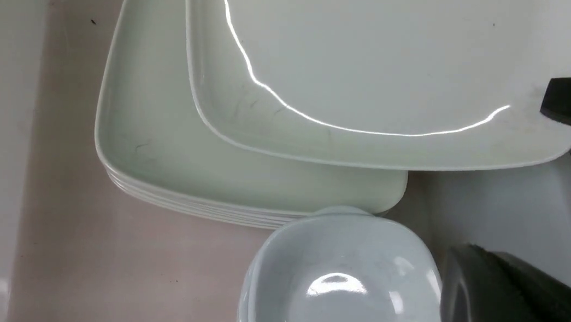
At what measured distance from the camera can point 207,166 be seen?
35.5cm

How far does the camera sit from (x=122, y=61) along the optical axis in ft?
1.194

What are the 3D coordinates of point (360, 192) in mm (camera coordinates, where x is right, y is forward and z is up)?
(54, 357, -23)

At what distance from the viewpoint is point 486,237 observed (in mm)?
365

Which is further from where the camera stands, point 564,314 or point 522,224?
point 522,224

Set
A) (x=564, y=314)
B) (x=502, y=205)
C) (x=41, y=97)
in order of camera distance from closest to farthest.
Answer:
(x=564, y=314), (x=502, y=205), (x=41, y=97)

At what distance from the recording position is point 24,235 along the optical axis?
0.371 meters

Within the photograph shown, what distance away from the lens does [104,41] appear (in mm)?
448

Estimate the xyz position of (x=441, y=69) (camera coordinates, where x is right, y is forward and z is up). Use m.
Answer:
(0.100, 0.312, 0.058)

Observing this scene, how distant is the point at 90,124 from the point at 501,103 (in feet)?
1.037

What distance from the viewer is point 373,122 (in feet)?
1.010

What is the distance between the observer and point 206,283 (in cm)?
38.3

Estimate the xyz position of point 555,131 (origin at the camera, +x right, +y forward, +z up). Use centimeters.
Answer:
(16.0, 29.0, 1.8)

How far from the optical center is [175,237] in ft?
1.285

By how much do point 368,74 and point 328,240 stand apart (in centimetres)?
11.0

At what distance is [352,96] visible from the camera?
31.0cm

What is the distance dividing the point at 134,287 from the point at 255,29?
0.685 ft

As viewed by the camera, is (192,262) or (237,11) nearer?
(237,11)

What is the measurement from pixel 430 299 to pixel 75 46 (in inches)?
14.09

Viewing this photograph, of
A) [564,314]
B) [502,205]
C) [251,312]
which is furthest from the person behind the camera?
[502,205]

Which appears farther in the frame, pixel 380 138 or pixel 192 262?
pixel 192 262

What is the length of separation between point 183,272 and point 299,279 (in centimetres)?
10.9

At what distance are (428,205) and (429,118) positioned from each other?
0.151 metres
